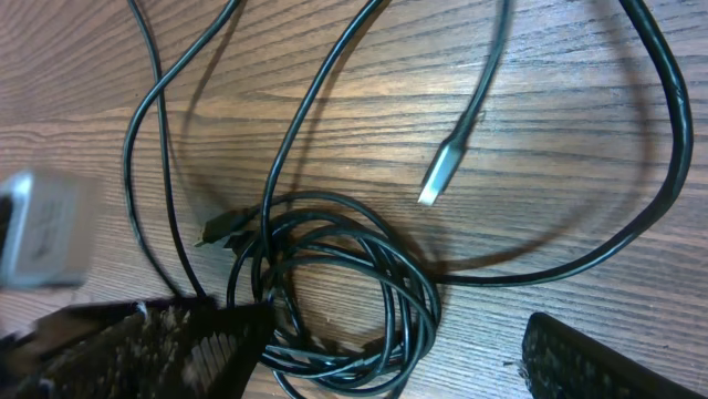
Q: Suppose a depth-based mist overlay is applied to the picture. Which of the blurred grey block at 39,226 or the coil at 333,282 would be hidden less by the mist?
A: the blurred grey block
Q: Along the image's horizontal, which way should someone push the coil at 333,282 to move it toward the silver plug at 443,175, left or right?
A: right
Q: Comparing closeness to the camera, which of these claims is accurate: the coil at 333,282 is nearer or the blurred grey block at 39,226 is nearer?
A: the blurred grey block is nearer
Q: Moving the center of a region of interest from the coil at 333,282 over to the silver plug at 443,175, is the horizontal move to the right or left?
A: right
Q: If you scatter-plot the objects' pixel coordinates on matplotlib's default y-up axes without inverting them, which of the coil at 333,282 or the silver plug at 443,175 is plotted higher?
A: the coil
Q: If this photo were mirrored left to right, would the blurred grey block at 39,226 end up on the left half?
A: no
